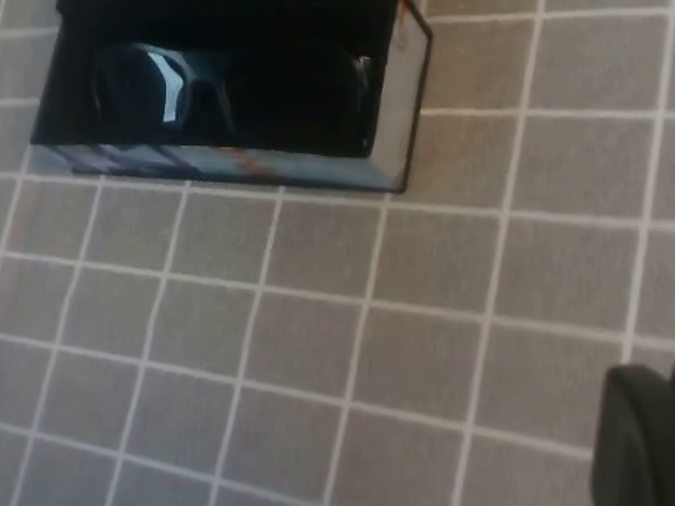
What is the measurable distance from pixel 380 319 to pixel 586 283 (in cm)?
7.6

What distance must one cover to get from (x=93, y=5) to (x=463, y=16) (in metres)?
0.161

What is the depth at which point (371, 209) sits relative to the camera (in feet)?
1.140

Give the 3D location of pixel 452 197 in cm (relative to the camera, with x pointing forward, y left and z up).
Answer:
(33.6, -4.3, 2.1)

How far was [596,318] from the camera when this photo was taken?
1.000 feet

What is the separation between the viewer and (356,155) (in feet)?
1.037

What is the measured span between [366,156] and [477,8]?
0.283 ft

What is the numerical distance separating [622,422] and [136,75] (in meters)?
0.316

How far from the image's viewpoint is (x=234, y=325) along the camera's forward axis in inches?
14.04

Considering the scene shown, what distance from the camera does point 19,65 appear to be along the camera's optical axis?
0.457 m

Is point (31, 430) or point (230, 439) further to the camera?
point (31, 430)

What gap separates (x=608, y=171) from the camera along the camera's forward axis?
1.037 feet

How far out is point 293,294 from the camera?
1.150ft

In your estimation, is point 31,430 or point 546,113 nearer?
point 546,113

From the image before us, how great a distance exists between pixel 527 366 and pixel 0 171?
27.3cm

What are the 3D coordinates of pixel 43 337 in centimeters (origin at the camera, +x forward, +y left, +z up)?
(39.4, 13.1, -3.8)

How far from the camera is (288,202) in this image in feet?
1.188

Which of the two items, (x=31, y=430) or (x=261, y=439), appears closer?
(x=261, y=439)

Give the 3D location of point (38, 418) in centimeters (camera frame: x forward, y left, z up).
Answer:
(38.2, 12.9, -7.2)

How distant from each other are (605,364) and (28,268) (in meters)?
0.257

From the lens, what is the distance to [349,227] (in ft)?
1.145
